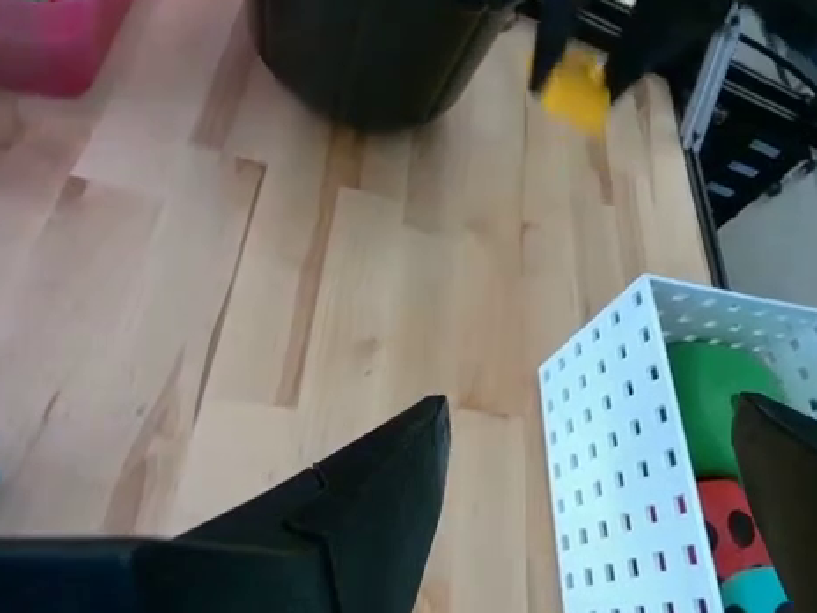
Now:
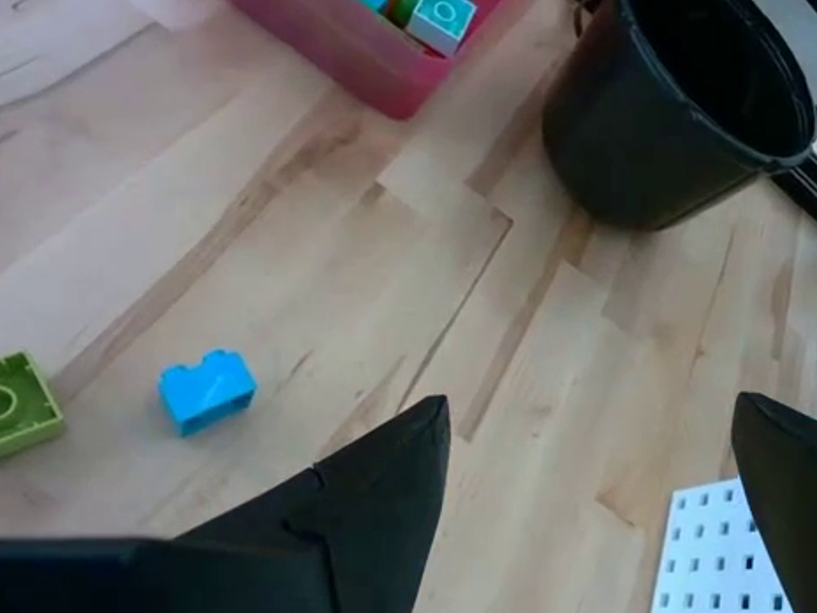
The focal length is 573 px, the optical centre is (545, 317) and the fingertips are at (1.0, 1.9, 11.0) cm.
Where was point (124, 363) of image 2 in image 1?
out of view
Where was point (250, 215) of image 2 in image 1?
out of view
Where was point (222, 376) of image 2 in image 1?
out of view
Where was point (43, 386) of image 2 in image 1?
out of view
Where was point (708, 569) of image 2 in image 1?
[581, 426]
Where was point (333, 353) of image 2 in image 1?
[90, 380]
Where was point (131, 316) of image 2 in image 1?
out of view
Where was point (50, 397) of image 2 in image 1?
out of view
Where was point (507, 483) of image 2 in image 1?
[354, 430]
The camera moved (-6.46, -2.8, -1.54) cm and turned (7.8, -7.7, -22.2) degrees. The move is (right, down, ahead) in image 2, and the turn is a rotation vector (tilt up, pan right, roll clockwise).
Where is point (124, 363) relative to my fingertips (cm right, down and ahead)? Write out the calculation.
In image 1: out of view, so can't triangulate
Estimated depth ≈ 25.0 cm
Right of the camera ≈ -18.6 cm
Down from the camera ≈ 2.1 cm
Offset = (right, down, depth) - fingertips = (-18.6, 2.1, 25.0) - (1.0, 1.9, 11.0) = (-19.6, 0.2, 14.0) cm
Between the fingers? no
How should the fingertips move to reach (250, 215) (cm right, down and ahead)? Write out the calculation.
In image 1: out of view, so can't triangulate
Estimated depth ≈ 30.4 cm
Right of the camera = (x - centre x) · depth / focal length = (250 - 545) · 30.4 / 573 = -15.7 cm
Down from the camera = (y - centre y) · depth / focal length = (215 - 317) · 30.4 / 573 = -5.4 cm
Offset = (right, down, depth) - fingertips = (-15.7, -5.4, 30.4) - (1.0, 1.9, 11.0) = (-16.7, -7.3, 19.4) cm
Between the fingers? no
